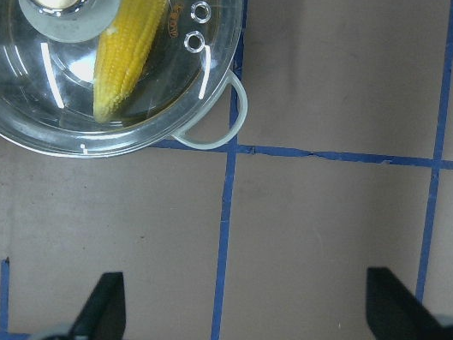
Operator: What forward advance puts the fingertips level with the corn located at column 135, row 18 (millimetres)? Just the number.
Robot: 195
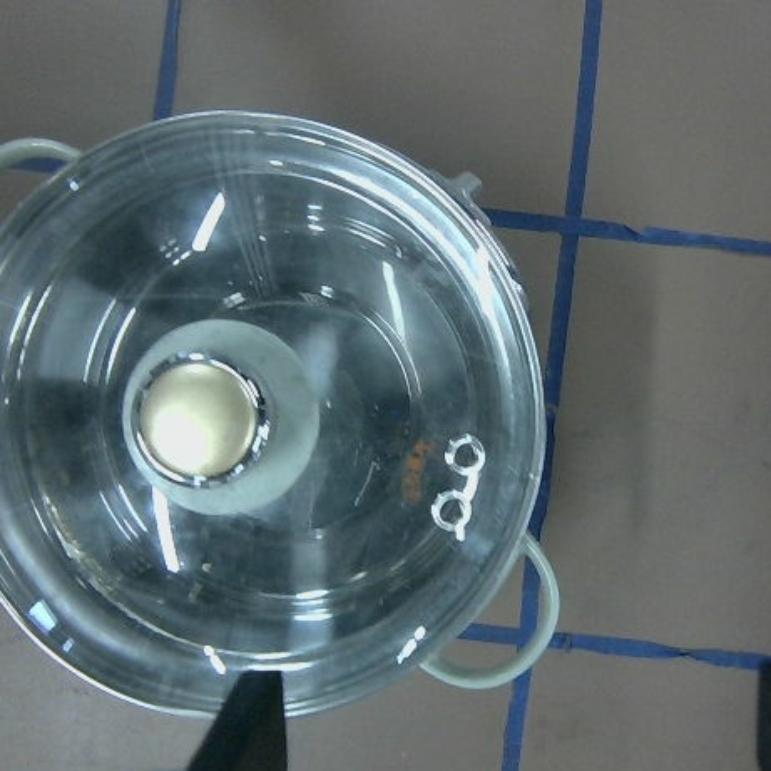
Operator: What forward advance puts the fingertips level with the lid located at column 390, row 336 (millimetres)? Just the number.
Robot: 225
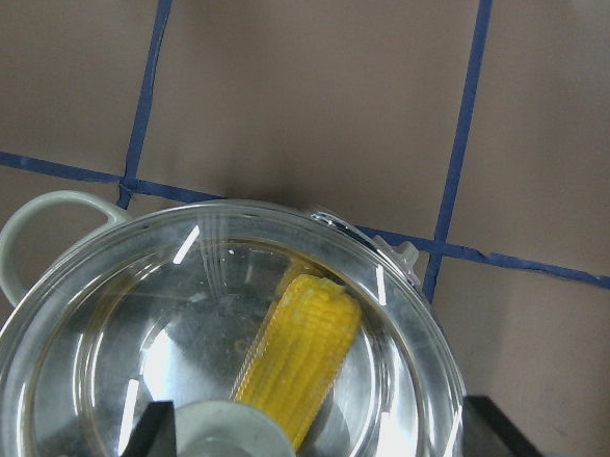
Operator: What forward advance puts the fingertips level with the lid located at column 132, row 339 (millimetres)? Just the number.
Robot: 160
